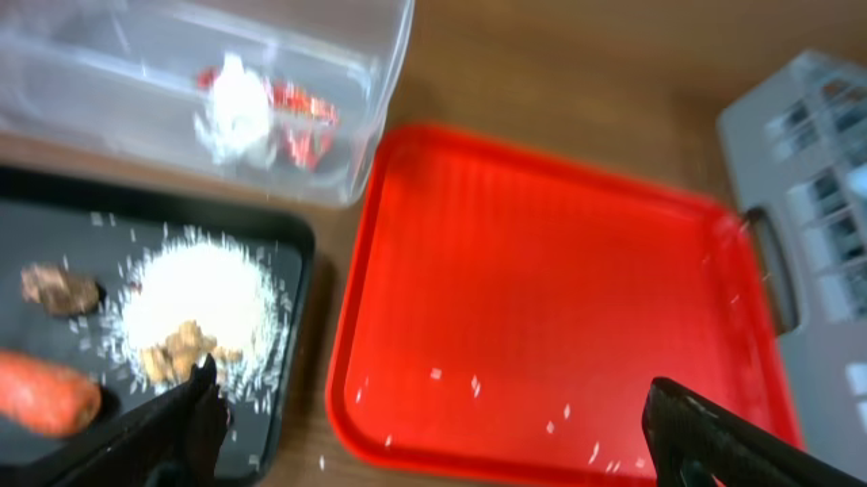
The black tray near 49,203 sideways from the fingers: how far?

left: 282 mm

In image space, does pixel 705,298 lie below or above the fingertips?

above

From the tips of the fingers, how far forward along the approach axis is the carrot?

112 mm

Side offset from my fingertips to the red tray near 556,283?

right: 112 mm

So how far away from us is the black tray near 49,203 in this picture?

320 mm

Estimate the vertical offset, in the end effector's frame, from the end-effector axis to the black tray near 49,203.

down: 41 mm

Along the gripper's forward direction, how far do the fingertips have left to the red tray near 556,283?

274 mm

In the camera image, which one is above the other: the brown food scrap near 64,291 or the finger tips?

the brown food scrap near 64,291

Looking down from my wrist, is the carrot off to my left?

yes

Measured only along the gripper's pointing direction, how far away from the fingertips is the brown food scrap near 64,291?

161 mm

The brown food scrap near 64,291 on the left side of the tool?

yes

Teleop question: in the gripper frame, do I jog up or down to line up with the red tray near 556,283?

down

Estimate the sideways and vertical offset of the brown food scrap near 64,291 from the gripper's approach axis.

left: 231 mm; down: 74 mm

